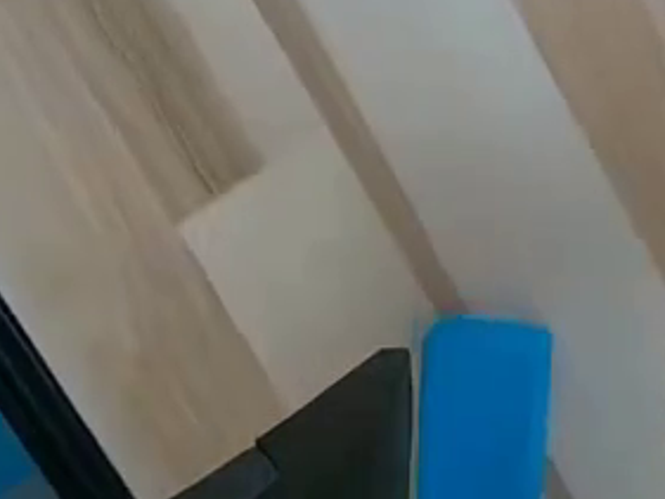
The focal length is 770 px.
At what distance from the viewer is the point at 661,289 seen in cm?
13.5

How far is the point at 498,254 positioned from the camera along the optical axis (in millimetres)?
146

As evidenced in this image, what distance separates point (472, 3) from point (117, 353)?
115 millimetres

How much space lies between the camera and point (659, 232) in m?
0.133

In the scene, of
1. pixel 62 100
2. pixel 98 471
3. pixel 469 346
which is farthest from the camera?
pixel 98 471

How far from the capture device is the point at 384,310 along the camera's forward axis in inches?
6.28

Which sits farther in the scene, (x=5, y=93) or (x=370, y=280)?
(x=5, y=93)

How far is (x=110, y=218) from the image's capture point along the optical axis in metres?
0.181

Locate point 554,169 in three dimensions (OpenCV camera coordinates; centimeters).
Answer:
(4.1, -1.5, 13.8)

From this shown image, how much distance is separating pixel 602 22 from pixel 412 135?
4.1 cm

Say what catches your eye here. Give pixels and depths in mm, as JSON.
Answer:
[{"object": "blue block", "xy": [486, 490], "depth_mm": 145}]

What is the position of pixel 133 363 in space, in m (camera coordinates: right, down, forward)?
(-0.045, 0.027, 0.190)

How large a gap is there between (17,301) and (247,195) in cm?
7.0

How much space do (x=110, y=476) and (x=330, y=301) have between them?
0.080 meters

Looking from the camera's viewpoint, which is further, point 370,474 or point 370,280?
point 370,280

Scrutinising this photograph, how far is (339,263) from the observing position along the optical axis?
161 mm

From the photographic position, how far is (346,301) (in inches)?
6.40

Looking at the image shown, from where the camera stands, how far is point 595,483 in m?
0.150
